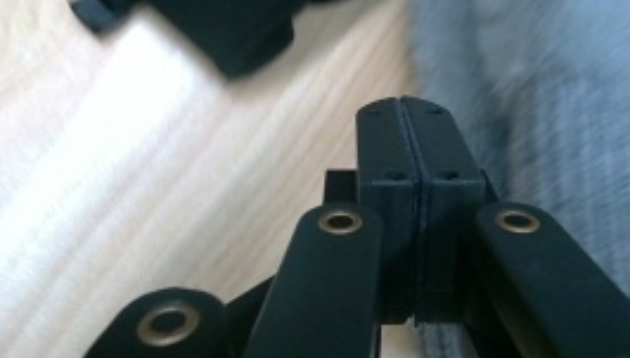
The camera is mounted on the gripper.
Query: When you look at this photo, can you tell me which of the two, point (261, 219) or point (498, 349), is positioned farther away from the camera that took it?
Result: I think point (261, 219).
Query: For this image, determine the depth of point (84, 167).
Result: I'd estimate 0.149m.
Query: How much distance separates the camera from point (119, 209)?
Result: The depth is 0.147m.
